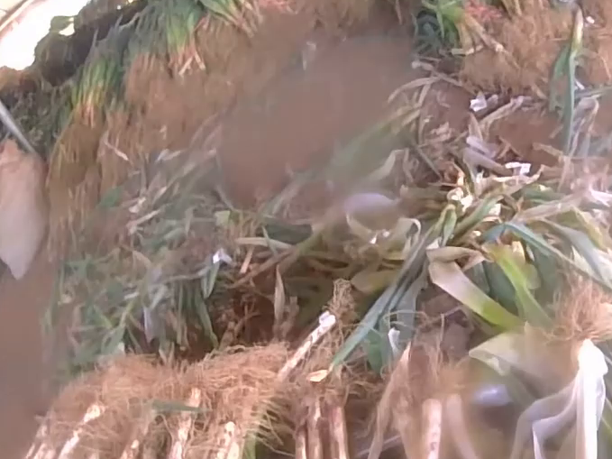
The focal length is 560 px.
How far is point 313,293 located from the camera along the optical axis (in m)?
1.26

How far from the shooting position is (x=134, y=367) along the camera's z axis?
0.76 m

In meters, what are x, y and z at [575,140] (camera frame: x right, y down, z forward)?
(0.608, -0.231, 1.186)

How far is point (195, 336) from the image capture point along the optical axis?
1.36m

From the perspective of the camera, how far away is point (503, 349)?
0.61 meters

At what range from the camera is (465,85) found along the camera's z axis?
1.53 m

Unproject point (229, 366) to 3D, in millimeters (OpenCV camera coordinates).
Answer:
(-109, 178, 739)

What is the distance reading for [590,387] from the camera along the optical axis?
1.694ft

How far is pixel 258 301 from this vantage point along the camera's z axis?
130.9cm

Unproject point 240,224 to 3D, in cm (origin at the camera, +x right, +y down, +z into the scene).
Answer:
(-17.9, -1.7, 151.1)

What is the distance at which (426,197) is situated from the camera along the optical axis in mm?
1198

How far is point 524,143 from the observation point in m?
1.29
